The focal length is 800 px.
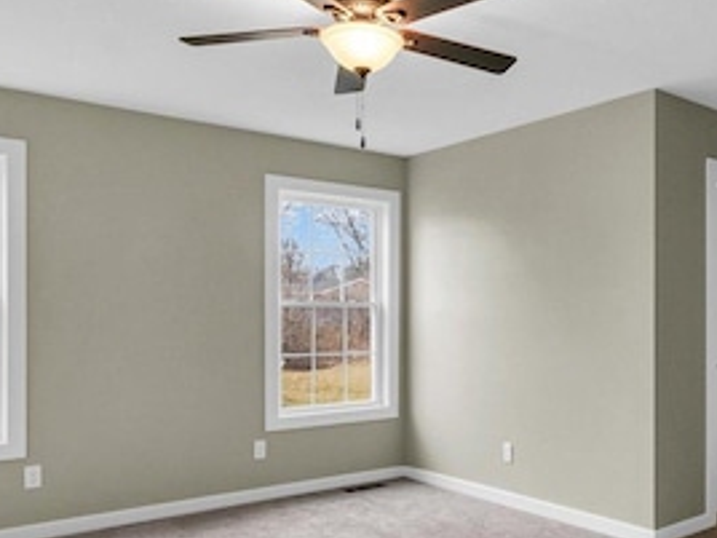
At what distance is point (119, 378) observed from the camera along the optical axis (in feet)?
17.1

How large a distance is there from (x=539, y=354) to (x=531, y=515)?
40.6 inches

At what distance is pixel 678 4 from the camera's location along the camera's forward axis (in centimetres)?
312

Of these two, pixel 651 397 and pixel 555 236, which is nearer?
pixel 651 397

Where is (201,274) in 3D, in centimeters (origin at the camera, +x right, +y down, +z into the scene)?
(-97, 5, 550)

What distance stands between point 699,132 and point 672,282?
95 cm

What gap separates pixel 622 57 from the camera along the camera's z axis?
12.5ft

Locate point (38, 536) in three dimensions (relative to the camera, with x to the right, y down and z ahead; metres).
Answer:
(-1.77, 1.54, 4.88)

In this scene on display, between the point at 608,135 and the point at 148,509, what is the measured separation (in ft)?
12.0

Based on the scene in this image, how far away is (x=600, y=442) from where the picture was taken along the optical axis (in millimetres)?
4493

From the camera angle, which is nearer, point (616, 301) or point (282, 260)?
point (616, 301)

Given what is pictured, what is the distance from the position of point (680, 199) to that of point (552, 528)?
210cm

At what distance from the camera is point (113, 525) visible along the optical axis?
16.7 ft

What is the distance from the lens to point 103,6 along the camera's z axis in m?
3.58

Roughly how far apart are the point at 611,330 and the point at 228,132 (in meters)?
2.88

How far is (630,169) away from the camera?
441 cm

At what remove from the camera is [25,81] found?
4790 millimetres

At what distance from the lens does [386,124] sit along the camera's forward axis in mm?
5364

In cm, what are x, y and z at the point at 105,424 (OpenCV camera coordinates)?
(-148, 95, 513)

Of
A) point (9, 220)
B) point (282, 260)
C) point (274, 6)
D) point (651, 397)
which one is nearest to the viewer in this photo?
point (274, 6)

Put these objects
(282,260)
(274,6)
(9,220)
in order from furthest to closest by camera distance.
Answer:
1. (282,260)
2. (9,220)
3. (274,6)

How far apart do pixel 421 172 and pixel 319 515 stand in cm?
266

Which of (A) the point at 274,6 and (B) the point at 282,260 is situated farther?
(B) the point at 282,260
